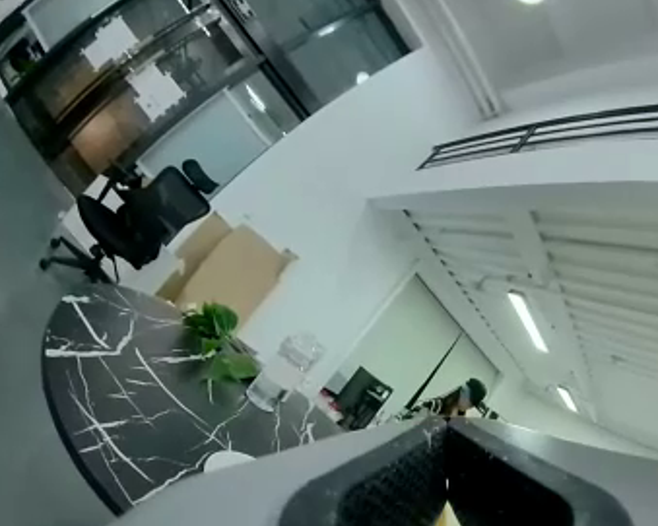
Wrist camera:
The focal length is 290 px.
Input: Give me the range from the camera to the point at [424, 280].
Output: 4.19 m, roughly.
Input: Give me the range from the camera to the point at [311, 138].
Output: 3.37 m, roughly.
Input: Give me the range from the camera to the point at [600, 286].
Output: 1.82 m, roughly.
